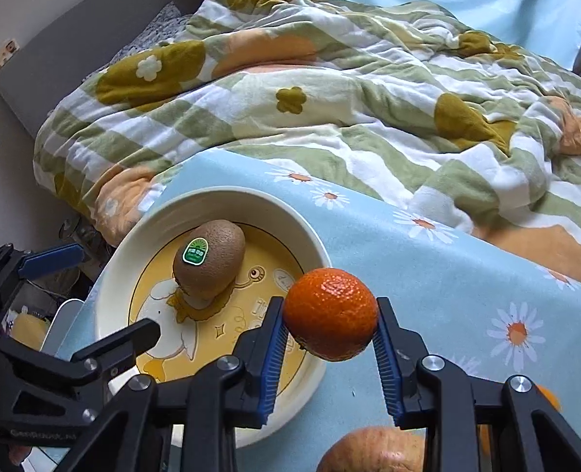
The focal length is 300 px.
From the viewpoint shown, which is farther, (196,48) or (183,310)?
(196,48)

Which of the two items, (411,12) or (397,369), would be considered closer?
(397,369)

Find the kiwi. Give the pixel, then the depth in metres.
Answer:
(210, 264), 0.201 metres

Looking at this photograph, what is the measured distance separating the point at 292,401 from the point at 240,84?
0.628 metres

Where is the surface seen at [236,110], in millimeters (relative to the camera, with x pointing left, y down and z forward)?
(119, -262, 588)

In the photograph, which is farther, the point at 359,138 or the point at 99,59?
the point at 99,59

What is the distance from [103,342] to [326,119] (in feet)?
1.818

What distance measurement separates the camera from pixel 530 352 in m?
0.157

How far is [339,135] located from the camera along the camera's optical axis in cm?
54.0

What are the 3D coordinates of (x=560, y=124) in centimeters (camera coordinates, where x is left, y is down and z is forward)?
(-56.9, -24.4, 40.7)

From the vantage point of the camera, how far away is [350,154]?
1.576ft

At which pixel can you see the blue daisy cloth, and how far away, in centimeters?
(497, 289), 18.9 centimeters

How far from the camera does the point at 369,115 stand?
54.6 cm

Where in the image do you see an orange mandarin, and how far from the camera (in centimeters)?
(331, 313), 9.5 centimeters

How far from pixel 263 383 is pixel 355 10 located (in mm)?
1153

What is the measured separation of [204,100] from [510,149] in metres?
0.627

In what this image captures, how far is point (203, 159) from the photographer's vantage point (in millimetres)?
318

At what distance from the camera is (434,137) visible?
50.0 cm

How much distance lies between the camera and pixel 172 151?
61.8 cm

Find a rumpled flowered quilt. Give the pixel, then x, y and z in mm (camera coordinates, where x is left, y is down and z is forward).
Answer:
(351, 94), at (-116, -283, 541)

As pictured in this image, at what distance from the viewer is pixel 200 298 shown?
0.210m
